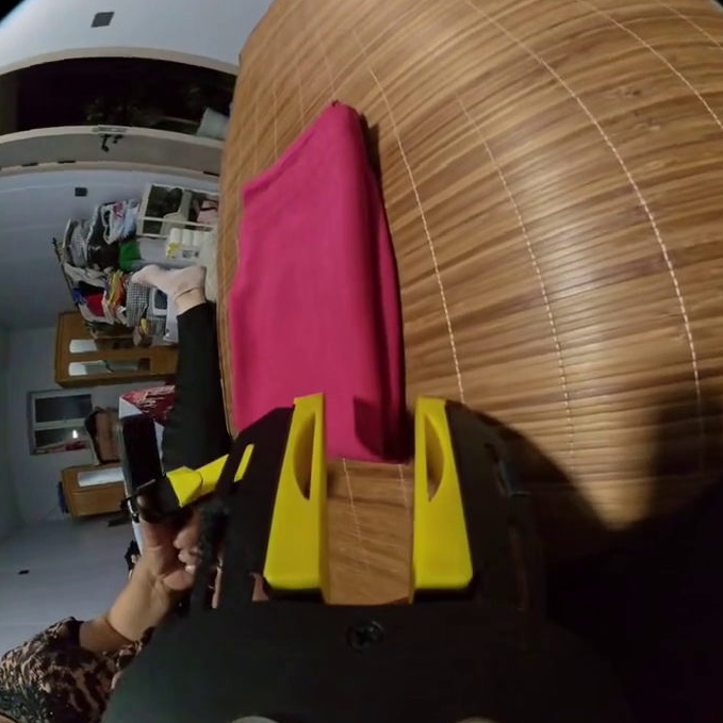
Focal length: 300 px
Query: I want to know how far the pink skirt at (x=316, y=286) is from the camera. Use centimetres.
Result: That's 29.3 cm.
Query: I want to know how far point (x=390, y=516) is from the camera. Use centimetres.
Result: That's 24.1 cm.
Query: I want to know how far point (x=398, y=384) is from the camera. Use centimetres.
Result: That's 22.6 cm.
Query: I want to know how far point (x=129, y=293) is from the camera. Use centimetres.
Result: That's 225.1 cm.
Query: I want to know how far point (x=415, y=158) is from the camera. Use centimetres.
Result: That's 22.1 cm.
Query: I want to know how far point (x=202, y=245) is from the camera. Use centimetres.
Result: That's 245.0 cm.
